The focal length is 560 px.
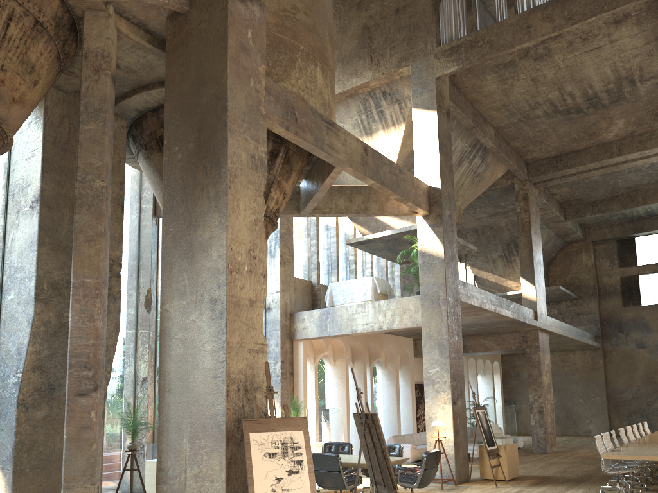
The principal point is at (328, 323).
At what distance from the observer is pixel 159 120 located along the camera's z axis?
29.4 ft

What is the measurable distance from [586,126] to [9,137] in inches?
590

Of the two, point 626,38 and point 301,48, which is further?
point 626,38

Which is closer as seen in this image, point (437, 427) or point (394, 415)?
point (437, 427)

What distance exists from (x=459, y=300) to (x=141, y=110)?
7.37 m

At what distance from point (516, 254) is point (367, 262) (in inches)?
348

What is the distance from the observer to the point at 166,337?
250 inches

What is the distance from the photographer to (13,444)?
7.69m

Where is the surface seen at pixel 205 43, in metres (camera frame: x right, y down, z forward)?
(-1.41, -3.20, 6.47)

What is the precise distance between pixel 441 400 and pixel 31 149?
28.1ft

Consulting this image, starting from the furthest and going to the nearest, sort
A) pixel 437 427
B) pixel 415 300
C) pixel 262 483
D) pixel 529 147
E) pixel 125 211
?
pixel 125 211
pixel 529 147
pixel 415 300
pixel 437 427
pixel 262 483

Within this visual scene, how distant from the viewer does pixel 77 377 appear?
6.08 meters

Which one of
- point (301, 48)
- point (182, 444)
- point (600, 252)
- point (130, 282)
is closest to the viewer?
point (182, 444)

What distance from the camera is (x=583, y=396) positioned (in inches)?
997

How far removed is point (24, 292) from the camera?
7941mm

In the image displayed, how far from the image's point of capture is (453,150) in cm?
1601

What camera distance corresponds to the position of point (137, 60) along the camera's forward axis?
786 cm

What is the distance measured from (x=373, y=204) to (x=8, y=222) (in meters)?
6.95

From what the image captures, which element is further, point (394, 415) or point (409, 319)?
point (394, 415)

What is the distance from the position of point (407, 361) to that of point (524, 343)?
386 centimetres

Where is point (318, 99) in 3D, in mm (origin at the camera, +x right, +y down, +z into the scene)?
(-175, -3693, 9316)

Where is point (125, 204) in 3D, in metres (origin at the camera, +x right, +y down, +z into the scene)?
(-16.29, -9.49, 45.23)

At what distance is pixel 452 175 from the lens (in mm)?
12779
